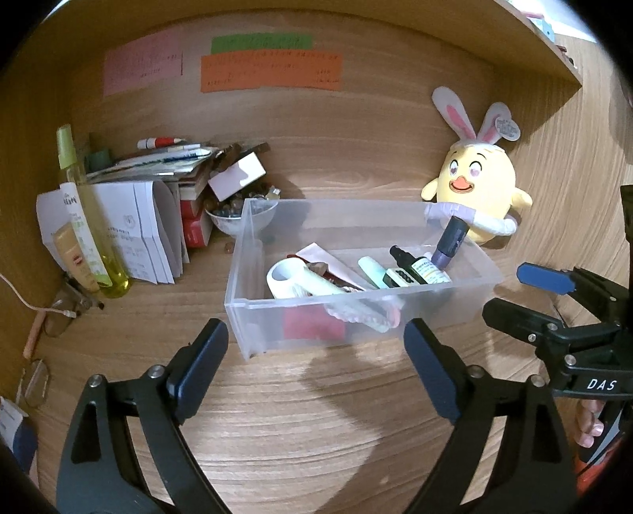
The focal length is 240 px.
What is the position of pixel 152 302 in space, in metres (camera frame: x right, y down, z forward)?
(-0.194, 0.056, 0.238)

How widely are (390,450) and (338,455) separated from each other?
4.1 cm

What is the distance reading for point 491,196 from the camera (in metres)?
0.294

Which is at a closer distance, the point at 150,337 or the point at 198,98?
the point at 150,337

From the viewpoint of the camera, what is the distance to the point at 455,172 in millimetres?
337

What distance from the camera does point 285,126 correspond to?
332mm

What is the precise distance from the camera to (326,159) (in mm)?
377

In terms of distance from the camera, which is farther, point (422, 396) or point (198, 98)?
point (198, 98)

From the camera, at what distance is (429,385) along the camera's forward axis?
3.10 inches

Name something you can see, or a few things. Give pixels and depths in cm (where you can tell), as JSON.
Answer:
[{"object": "wooden desk", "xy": [317, 415], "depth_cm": 16.2}, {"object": "pink note", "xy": [143, 67]}, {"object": "clear box", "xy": [356, 316]}, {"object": "tall yellow bottle", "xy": [91, 233]}, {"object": "green note", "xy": [261, 42]}, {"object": "white roll", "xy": [285, 277], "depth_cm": 21.5}]

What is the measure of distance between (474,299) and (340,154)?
0.971 feet

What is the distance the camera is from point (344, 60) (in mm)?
278

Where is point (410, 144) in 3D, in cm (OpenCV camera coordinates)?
(16.9, -19.9, 38.2)

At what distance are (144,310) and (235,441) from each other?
181 millimetres

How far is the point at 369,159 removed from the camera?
0.390 metres

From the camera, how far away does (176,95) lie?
0.258 metres

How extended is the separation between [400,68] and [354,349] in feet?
1.361

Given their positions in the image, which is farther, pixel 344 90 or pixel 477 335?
pixel 344 90
